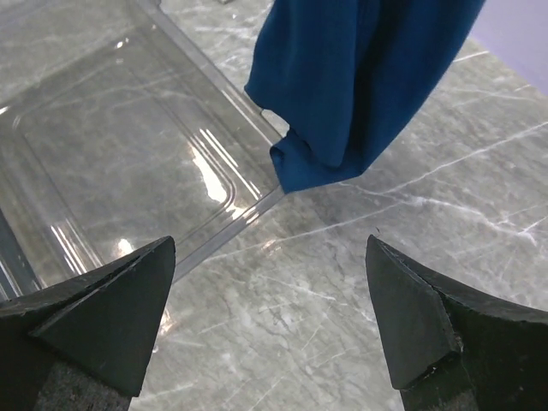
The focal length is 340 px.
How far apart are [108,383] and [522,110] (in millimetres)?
589

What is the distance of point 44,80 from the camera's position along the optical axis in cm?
49.8

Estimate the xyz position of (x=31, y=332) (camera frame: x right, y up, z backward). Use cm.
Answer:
(-4.9, -2.5, -6.5)

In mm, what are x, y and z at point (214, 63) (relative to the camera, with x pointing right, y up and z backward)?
(-100, 213, -510)

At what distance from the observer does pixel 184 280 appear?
0.396 meters

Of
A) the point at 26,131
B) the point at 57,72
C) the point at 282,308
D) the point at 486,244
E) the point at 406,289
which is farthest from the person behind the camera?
the point at 57,72

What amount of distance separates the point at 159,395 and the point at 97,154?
0.312 metres

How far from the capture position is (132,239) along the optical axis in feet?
1.355

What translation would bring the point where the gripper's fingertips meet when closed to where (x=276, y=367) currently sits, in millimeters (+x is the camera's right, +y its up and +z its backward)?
(1, -160, -215)

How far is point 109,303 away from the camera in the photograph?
0.094 metres

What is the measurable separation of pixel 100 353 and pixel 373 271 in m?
0.100

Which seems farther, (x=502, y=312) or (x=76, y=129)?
(x=76, y=129)

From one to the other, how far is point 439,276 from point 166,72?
0.509 m

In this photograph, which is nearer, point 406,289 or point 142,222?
point 406,289

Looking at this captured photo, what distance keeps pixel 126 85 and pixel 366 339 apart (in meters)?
0.476

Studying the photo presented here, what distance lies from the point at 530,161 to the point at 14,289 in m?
0.676

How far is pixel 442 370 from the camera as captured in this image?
3.10 inches

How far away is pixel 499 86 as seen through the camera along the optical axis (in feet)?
1.637

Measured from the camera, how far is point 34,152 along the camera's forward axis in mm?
454

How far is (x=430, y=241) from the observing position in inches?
16.35

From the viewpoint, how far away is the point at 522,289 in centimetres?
39.5

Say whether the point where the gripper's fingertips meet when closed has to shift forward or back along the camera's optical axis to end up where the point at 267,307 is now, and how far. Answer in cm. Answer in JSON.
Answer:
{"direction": "forward", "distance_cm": 23.7}

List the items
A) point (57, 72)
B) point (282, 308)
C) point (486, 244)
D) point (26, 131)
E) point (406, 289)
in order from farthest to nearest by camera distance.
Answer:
point (57, 72) → point (26, 131) → point (486, 244) → point (282, 308) → point (406, 289)

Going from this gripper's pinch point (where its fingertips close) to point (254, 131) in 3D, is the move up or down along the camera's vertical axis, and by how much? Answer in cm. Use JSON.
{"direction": "up", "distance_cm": 11.9}

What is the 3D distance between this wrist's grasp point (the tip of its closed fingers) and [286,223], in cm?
27.3

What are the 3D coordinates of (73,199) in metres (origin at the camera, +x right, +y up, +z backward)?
(-0.267, 0.005, -0.431)

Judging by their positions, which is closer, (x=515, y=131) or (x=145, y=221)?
(x=145, y=221)
